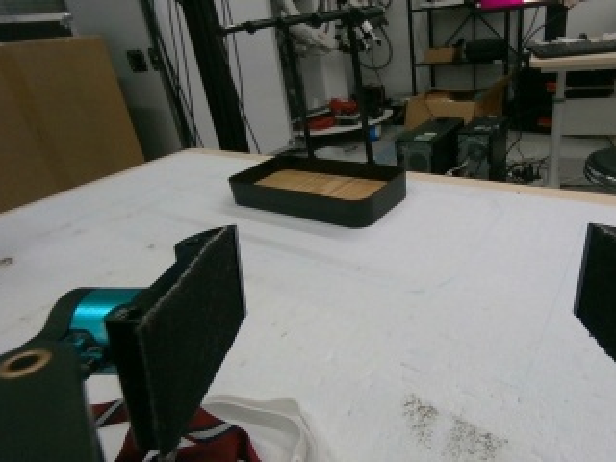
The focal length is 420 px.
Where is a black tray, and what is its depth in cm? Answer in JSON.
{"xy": [310, 181], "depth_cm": 51.4}
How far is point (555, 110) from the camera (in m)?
1.72
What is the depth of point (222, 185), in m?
0.57
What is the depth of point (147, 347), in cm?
6.3
